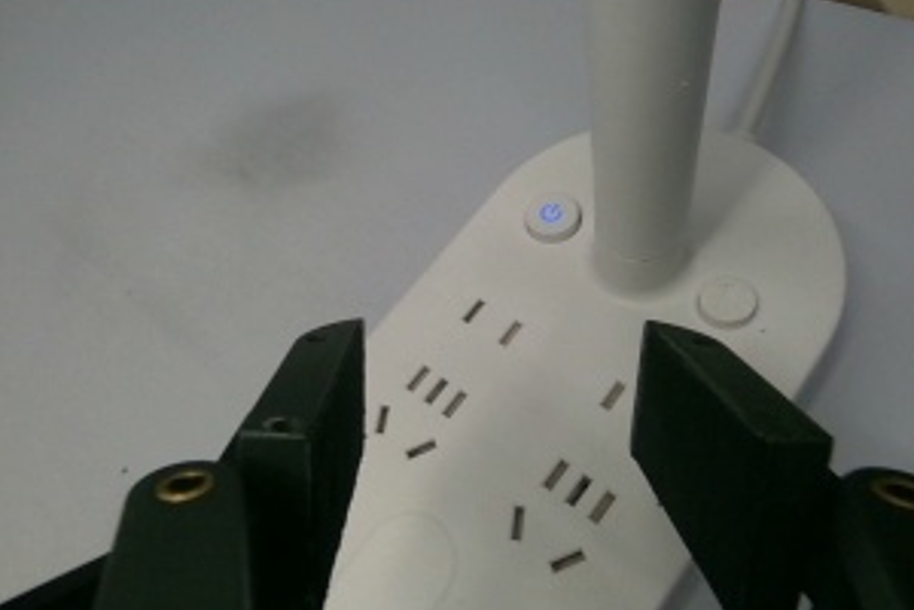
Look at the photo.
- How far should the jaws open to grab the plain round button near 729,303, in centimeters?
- Just about 1.4cm.
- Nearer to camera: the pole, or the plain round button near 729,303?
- The pole is the nearer one.
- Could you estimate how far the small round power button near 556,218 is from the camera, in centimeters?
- Somewhere near 18.6cm.
